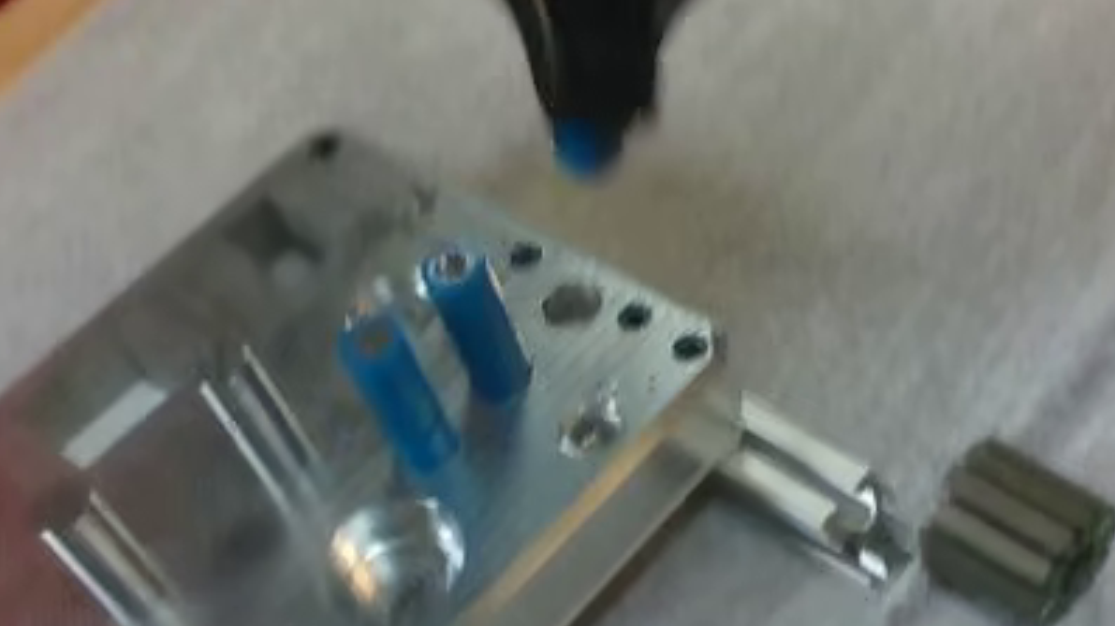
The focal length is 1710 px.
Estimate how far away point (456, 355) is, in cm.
46.2
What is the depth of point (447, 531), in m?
0.45
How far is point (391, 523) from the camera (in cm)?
45.4
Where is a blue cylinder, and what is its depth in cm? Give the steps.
Location: (456, 276)
Endpoints: (444, 250), (515, 393)
Size in the image = sqrt((515 - 444)^2 + (393 - 250)^2) = 160 px
Real size: about 4.4 cm
Depth = focal length * real size / size in the image = 1710 * 4.4 / 160 = 47.0 cm
